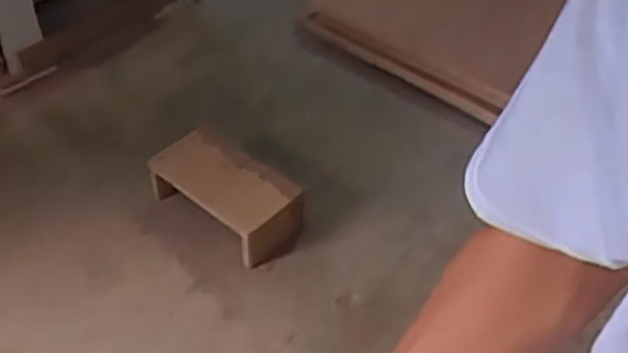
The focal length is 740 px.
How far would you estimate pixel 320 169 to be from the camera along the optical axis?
1898 millimetres

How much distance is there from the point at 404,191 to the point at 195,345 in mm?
658

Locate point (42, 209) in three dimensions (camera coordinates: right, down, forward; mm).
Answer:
(-744, 91, 1969)

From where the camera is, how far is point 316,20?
8.171 ft

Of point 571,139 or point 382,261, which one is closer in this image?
point 571,139

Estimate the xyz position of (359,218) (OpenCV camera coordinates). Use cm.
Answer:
(10.9, 10.4, 184.2)

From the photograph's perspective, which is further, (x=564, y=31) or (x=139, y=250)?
(x=139, y=250)

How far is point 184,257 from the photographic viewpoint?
1.801m

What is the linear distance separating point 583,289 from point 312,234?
52.49 inches

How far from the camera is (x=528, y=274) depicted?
1.587 ft

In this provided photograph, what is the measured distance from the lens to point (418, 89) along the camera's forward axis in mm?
2206

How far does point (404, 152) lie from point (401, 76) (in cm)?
36.4

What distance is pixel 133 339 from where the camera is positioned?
5.391 ft

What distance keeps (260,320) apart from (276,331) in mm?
50

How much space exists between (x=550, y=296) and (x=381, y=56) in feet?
6.091

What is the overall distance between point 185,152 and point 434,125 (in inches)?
27.11

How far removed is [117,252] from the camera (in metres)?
1.792

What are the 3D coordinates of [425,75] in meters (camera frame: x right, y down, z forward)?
(0.328, -0.302, 2.243)

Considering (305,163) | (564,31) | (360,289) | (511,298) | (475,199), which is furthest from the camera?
(305,163)

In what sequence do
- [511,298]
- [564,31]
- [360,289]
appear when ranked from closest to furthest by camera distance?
[564,31], [511,298], [360,289]

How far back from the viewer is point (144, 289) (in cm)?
172.6

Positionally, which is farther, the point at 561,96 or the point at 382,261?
the point at 382,261

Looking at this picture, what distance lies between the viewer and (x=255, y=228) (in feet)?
5.461
